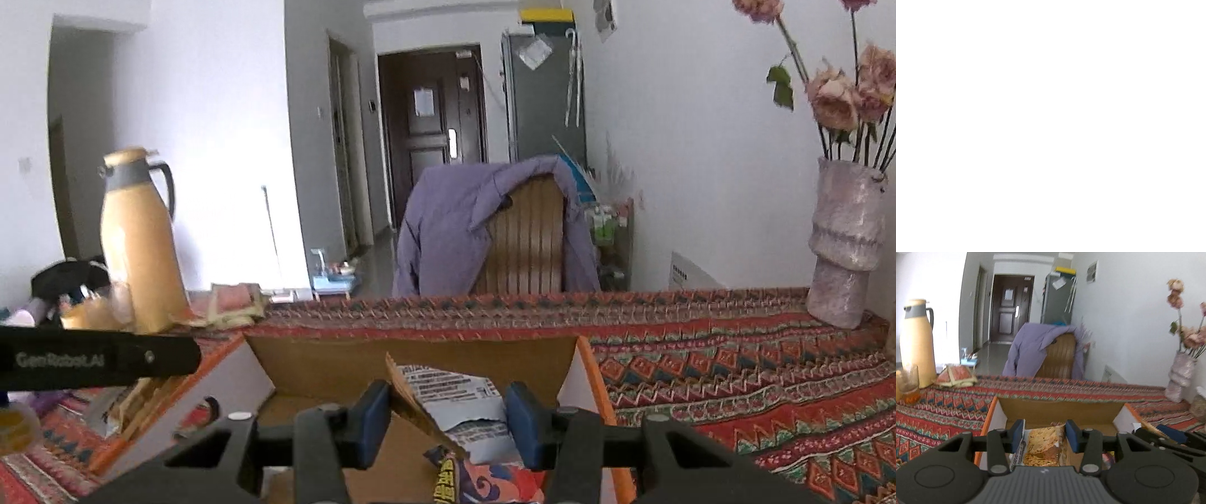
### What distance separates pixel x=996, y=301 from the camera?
The range from the camera to pixel x=996, y=301 is 157.8 inches.

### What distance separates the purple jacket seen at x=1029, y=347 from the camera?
The range from the camera to the purple jacket seen at x=1029, y=347 is 44.0 inches.

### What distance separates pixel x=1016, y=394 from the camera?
The range from the camera to pixel x=1016, y=394 is 19.3 inches.

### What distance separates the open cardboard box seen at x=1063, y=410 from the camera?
The range from the camera to the open cardboard box seen at x=1063, y=410 is 14.5 inches.

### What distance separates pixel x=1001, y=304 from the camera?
The range from the camera to pixel x=1001, y=304 is 160.4 inches.

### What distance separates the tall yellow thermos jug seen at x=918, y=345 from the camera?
The range from the camera to the tall yellow thermos jug seen at x=918, y=345 is 14.8 inches.

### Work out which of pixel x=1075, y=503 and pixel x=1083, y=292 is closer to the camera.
Of pixel x=1075, y=503 and pixel x=1083, y=292, the one in front from the camera's view is pixel x=1075, y=503.

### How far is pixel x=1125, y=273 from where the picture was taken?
The estimated depth of pixel x=1125, y=273 from the camera is 44.9 inches.

